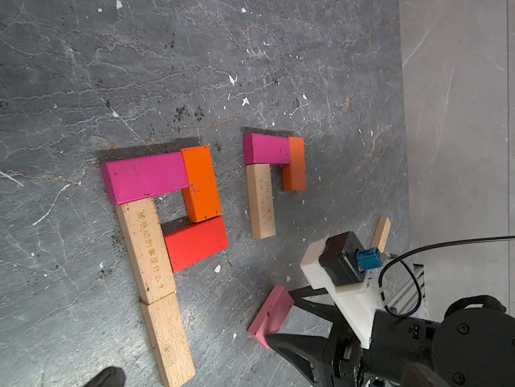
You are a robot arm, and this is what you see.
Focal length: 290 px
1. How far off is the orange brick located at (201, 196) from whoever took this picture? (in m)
The depth is 0.248 meters.
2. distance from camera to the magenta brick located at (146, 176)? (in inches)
Depth: 8.4 inches.
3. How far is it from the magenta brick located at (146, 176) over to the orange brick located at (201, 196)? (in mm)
I'd say 49 millimeters.
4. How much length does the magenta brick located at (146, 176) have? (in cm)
Roughly 6.0 centimeters at its longest.
